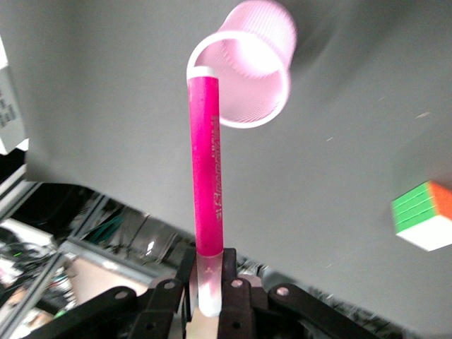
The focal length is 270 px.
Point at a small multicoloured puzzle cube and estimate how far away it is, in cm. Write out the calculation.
Position in the image: (422, 211)
Edges: (421, 184), (421, 247)
Size in the image = 247 − 184 = 63 px
Physical size ≈ 8.9 cm
Depth = focal length × physical size / size in the image = 270 × 8.9 / 63 = 38.1 cm
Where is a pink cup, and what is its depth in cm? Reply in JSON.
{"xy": [250, 51], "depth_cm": 30.5}
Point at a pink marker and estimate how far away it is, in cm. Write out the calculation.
Position in the image: (201, 78)
Edges: (202, 66), (214, 315)
Size in the image = √((214 − 202)² + (315 − 66)²) = 249 px
Physical size ≈ 12.7 cm
Depth = focal length × physical size / size in the image = 270 × 12.7 / 249 = 13.8 cm
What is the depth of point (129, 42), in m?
0.34
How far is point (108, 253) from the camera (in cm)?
121.5
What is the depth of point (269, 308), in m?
0.11
